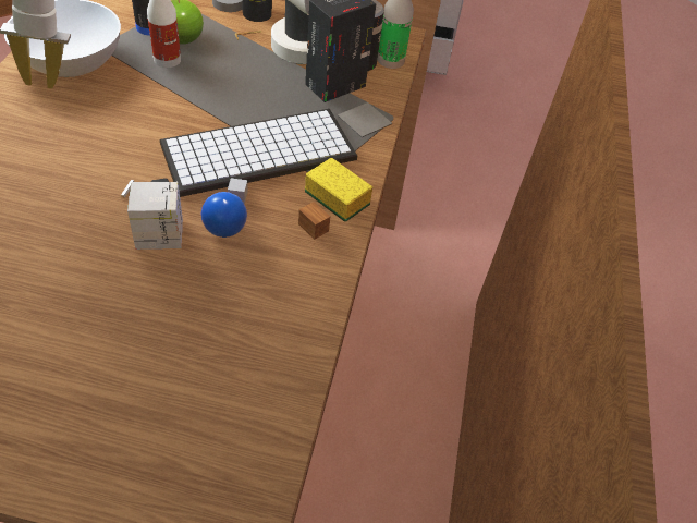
<question>How far is the box near [339, 46] from me, looking through this camera?
(A) 1.2 m
(B) 0.8 m
(C) 3.1 m
(D) 1.9 m</question>
<answer>(A)</answer>
<question>In terms of distance to the camera, which is greater: the block near [314, 220] or the spot at pixel [198, 126]?
(A) the spot at pixel [198, 126]
(B) the block near [314, 220]</question>
<answer>(A)</answer>
<question>need distance the block near [314, 220] to the box near [339, 46]
(A) 0.3 m
(B) 0.7 m</question>
<answer>(A)</answer>
<question>Checking: how far is the ball near [223, 215] from my camera right now?
(A) 1.0 m
(B) 0.3 m
(C) 1.9 m
(D) 0.5 m</question>
<answer>(A)</answer>
